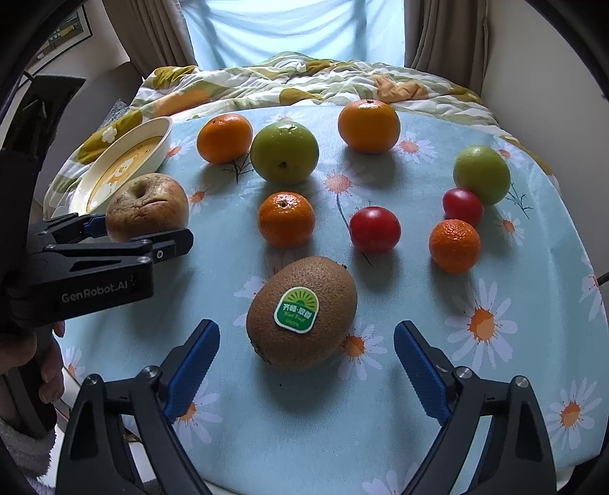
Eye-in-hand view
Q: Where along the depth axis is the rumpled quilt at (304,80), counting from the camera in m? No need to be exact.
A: around 0.76 metres
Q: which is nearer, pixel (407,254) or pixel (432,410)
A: pixel (432,410)
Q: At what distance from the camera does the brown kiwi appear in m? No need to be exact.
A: around 0.10 metres
